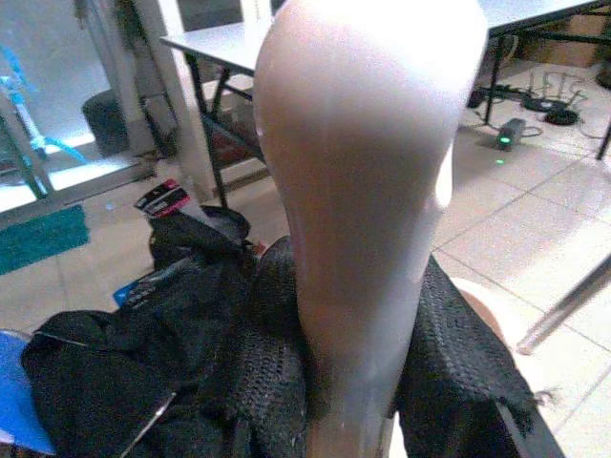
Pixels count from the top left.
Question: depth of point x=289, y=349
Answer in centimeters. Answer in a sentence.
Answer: In this image, the depth of point x=289, y=349 is roughly 6.0 cm.

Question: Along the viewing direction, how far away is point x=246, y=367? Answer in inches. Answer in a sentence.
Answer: Looking through the camera, point x=246, y=367 is about 2.3 in away.

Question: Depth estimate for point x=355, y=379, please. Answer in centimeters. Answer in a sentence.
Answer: The distance between the lens and point x=355, y=379 is 6.4 cm.

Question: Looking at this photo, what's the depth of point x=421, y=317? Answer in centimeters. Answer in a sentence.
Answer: Point x=421, y=317 has a depth from the camera of 6.6 cm.

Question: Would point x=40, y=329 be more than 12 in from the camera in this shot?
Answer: yes

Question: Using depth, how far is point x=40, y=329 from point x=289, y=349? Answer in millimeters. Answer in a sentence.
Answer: The 3D distance between point x=40, y=329 and point x=289, y=349 comes to 778 mm.

